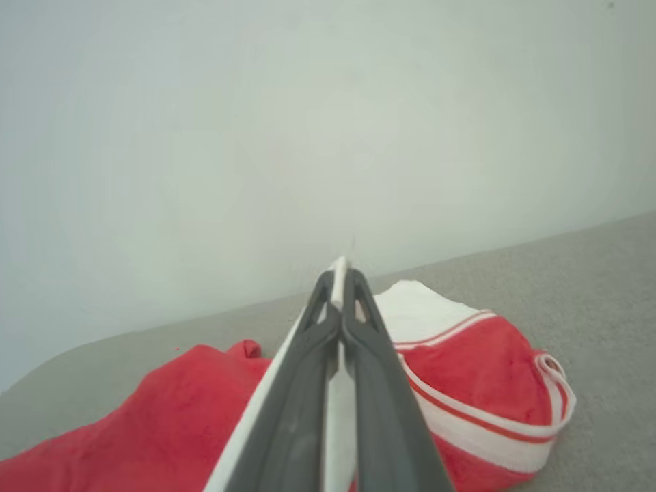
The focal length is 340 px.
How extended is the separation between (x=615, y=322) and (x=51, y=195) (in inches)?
31.60

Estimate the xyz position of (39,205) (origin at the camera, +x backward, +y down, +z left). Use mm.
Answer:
(-632, -72, 514)

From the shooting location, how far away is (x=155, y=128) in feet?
1.766

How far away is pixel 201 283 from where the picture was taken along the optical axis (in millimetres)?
624

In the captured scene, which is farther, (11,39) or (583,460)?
(11,39)

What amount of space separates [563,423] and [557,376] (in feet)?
0.093

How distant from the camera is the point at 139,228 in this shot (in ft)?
1.994

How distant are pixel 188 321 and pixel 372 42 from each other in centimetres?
43.4

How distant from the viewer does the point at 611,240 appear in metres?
0.293

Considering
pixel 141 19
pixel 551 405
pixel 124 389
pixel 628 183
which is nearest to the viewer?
pixel 551 405

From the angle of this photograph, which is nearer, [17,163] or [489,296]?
[489,296]

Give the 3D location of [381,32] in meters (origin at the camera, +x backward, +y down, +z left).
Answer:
(-0.429, -0.265, -0.068)

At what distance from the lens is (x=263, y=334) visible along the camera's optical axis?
35.2cm

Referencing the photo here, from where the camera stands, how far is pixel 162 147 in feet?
1.794

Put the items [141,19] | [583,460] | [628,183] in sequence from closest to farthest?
1. [583,460]
2. [628,183]
3. [141,19]

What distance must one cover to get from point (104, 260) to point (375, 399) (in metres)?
0.722

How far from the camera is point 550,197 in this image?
44.8 cm

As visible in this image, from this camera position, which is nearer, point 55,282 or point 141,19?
point 141,19

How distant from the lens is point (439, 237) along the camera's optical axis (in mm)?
504

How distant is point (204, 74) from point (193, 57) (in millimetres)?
24

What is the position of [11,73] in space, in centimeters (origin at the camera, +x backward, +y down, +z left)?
(-55.4, -26.9, 49.2)

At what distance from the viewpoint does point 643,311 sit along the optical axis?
0.651ft

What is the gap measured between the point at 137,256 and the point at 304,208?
0.330m
